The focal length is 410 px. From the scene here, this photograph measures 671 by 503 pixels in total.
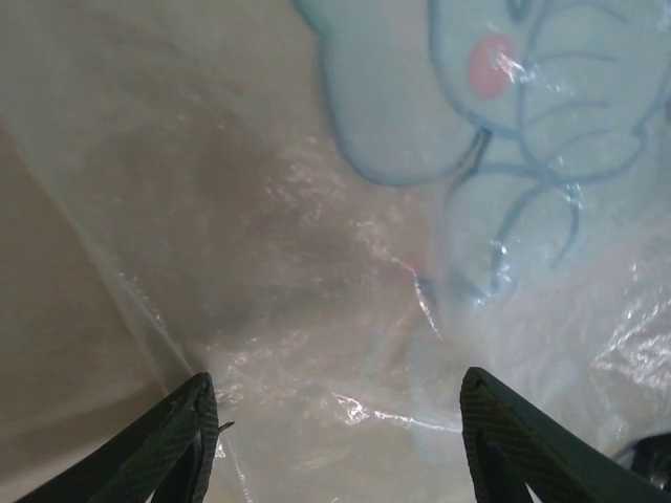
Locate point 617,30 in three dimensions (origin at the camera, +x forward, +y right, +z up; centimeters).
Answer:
(11.5, 8.1, 6.2)

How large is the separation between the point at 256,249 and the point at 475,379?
5.6 centimetres

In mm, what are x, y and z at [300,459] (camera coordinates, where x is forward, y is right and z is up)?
(122, -9, -63)

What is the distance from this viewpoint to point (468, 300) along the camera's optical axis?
13.0 centimetres

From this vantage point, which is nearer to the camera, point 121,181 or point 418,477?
point 121,181

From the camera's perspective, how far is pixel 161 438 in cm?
6.8

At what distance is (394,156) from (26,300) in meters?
0.080

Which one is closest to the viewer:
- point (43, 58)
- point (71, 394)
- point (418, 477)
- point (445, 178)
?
point (43, 58)

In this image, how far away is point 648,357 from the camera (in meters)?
0.219

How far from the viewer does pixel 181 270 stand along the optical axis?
0.083m

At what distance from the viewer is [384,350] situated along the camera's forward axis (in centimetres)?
12.1

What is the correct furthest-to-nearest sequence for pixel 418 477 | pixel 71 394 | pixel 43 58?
pixel 418 477 > pixel 71 394 > pixel 43 58

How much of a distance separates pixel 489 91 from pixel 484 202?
31 millimetres

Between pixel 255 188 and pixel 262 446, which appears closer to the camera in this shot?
pixel 255 188

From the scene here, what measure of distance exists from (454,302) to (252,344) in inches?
2.56

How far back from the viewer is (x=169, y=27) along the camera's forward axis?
0.220 feet

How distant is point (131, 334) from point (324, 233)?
4.7 centimetres

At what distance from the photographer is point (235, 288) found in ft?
0.297

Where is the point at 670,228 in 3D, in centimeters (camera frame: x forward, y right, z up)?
(17.5, 14.7, 0.9)

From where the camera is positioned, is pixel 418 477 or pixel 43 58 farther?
pixel 418 477

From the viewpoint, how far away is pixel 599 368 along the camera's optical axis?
7.71 inches

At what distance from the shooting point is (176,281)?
84mm

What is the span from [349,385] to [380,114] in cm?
7.5
